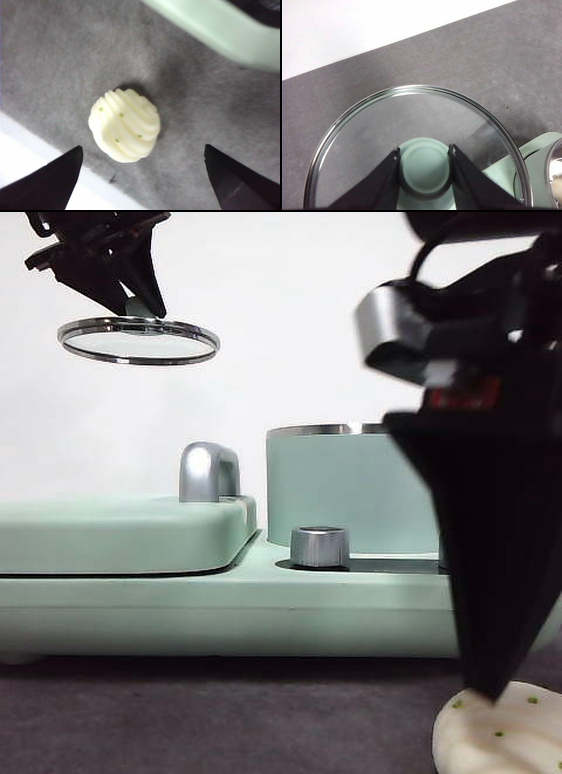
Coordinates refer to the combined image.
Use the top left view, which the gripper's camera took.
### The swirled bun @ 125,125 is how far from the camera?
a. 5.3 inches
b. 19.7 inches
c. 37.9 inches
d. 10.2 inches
a

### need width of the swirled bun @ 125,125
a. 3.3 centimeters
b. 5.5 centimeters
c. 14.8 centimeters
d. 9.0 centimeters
b

